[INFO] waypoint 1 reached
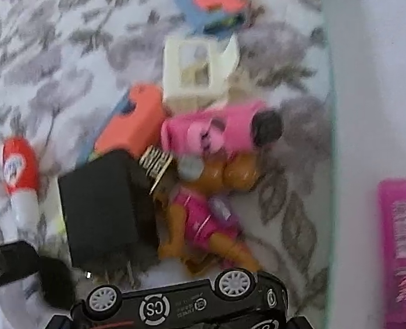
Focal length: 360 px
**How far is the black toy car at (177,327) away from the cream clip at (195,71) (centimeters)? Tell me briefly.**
Roughly 15.1 cm in a straight line.

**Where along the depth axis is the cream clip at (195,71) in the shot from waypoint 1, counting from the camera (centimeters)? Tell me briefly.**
20.6 cm from the camera.

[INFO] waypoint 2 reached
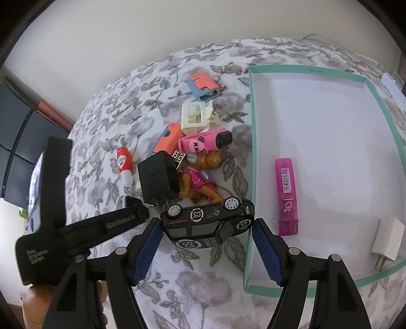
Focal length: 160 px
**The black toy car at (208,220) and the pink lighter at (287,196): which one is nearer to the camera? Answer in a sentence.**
It looks like the black toy car is nearer.

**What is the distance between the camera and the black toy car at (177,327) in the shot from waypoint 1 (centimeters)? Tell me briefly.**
Depth: 9.5 cm.

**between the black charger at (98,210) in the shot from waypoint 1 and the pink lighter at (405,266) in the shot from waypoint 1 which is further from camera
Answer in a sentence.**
The black charger is farther.

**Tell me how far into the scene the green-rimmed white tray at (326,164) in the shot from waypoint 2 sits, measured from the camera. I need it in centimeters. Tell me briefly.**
13.8 cm or so.

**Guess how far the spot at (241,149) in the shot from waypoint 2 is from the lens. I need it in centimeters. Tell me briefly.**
18.6 cm from the camera.

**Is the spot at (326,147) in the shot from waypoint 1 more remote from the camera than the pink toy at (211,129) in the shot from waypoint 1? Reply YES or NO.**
YES

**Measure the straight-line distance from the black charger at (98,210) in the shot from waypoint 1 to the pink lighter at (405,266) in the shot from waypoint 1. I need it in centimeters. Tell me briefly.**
Estimated: 13.8 cm.

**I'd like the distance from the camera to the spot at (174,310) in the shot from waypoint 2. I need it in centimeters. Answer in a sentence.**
It's roughly 14.0 cm from the lens.

